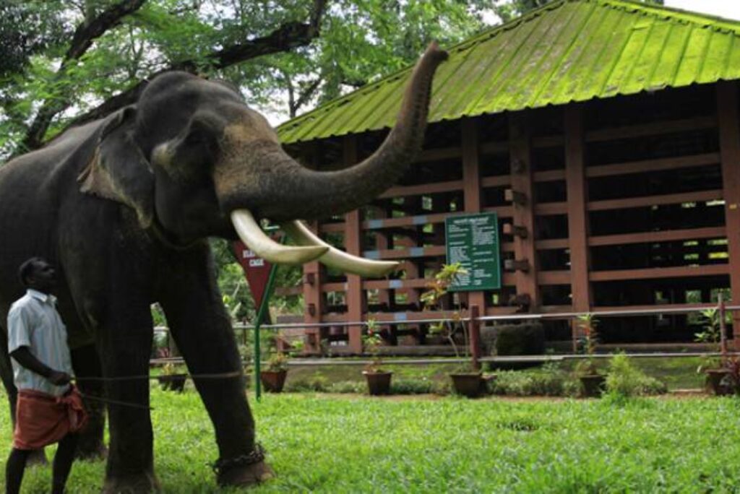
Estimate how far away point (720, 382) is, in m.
9.00
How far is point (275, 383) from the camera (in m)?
11.70
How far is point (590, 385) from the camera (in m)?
9.55
